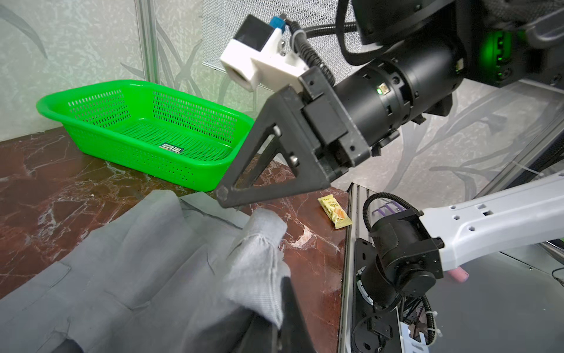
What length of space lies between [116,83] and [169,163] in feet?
1.008

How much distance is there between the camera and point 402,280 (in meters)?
0.257

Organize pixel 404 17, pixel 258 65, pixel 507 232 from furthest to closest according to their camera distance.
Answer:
pixel 507 232
pixel 258 65
pixel 404 17

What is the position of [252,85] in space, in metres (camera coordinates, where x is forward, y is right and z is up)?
(0.176, -0.025, 0.075)

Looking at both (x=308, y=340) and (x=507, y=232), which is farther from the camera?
(x=507, y=232)

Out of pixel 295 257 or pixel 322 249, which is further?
pixel 322 249

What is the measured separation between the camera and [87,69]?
511 millimetres

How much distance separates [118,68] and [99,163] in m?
0.329

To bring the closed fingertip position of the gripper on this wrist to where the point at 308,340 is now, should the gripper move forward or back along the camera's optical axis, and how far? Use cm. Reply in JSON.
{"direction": "back", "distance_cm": 3.5}

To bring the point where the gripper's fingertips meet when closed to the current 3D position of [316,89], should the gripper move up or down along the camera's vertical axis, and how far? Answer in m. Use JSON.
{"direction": "up", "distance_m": 0.100}

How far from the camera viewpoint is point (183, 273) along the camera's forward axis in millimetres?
279

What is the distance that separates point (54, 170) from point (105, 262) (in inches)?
9.89

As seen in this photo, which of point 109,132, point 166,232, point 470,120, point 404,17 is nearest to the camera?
point 404,17

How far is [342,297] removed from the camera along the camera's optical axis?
1.091 feet

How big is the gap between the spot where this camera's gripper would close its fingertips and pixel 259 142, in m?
0.085

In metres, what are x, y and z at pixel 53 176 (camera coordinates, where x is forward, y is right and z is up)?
(0.361, -0.417, -0.001)

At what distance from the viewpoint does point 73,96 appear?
1.339 feet

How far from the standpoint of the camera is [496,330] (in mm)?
354

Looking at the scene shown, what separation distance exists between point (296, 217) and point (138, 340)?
0.305 meters

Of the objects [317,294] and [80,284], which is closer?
[80,284]

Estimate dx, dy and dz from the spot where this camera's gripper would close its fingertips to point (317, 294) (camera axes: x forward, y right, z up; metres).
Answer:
(0.229, 0.060, -0.129)

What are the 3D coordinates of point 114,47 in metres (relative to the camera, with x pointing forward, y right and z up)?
(0.548, -0.462, 0.333)

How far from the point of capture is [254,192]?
13.8 centimetres

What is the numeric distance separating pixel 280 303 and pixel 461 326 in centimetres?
46.0

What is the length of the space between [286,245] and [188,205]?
0.655ft

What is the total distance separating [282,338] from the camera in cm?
6.1

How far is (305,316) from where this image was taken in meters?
0.292
